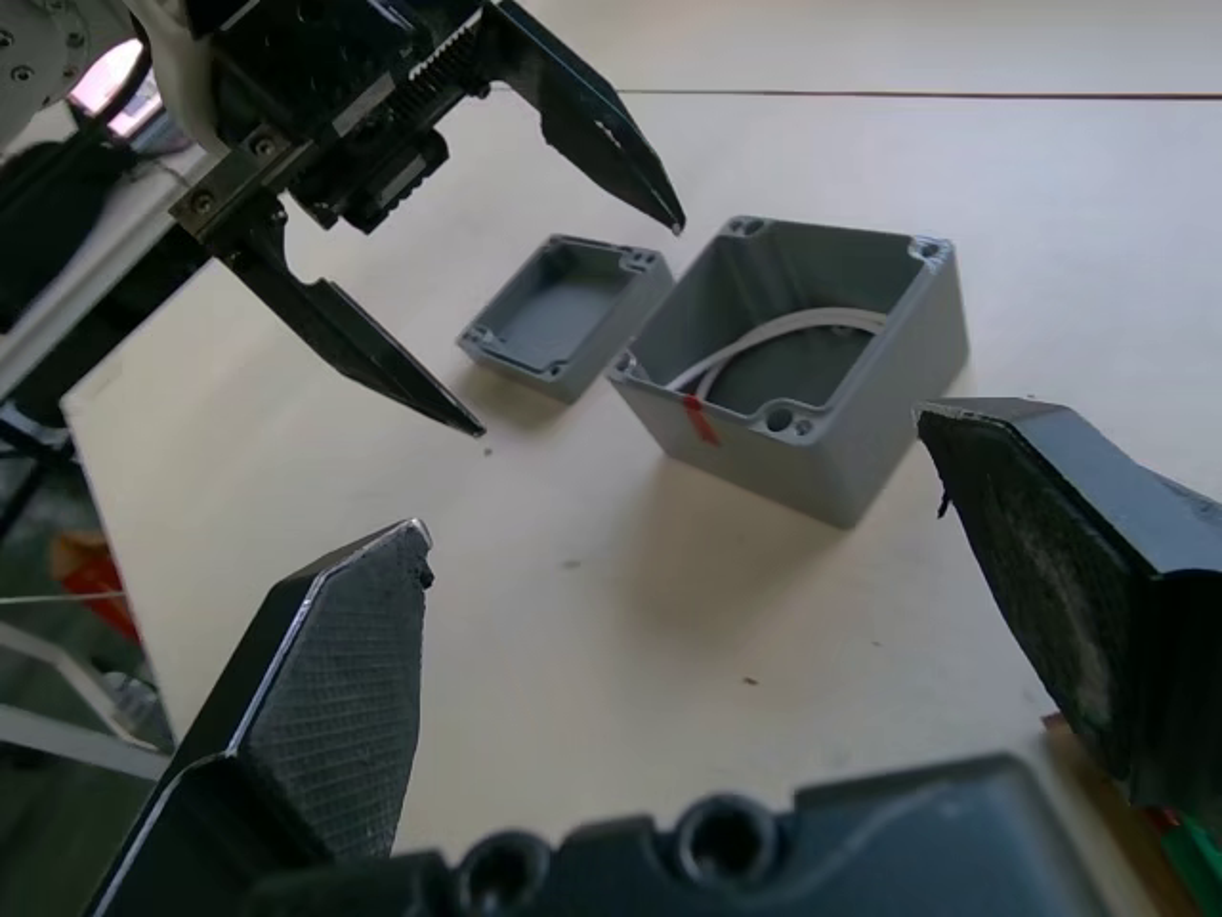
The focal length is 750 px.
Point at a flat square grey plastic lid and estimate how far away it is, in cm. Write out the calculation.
Position in the image: (564, 314)
Edges: (511, 375), (625, 245)
Apparent span = sqrt((625 - 511)^2 + (375 - 245)^2) = 173 px
True span: about 7.6 cm
Depth = focal length * true span / apparent span = 750 * 7.6 / 173 = 32.9 cm
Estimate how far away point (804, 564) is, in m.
0.213
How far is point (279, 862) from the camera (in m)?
0.066
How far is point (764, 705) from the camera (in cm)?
19.0
